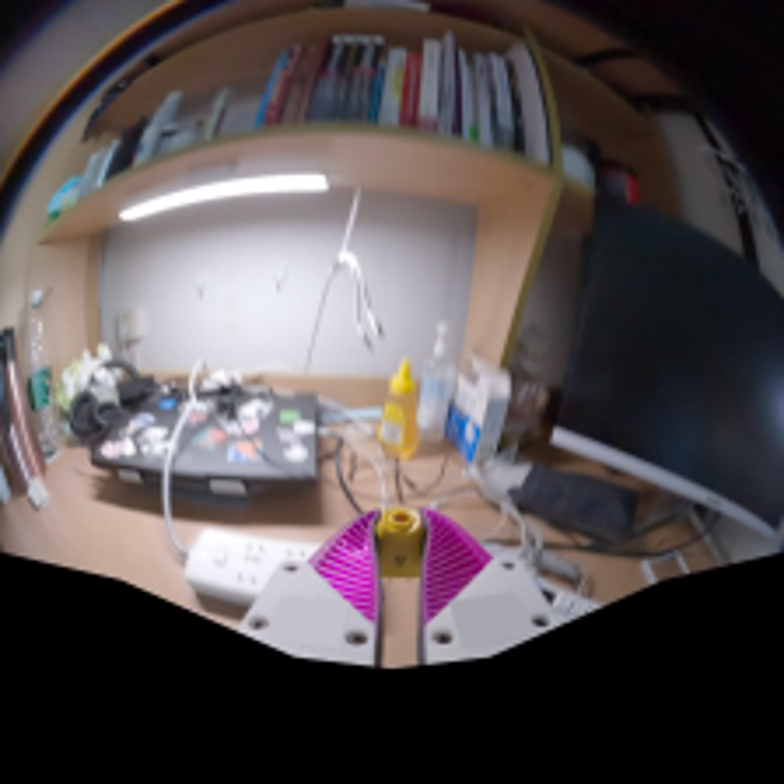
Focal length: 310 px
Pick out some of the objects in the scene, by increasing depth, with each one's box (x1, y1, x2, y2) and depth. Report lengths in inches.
white power strip: [186, 528, 318, 606], 8.5 in
black pouch: [508, 466, 637, 542], 12.3 in
yellow glue bottle: [378, 360, 420, 458], 18.4 in
clear plastic bottle: [416, 322, 455, 441], 20.1 in

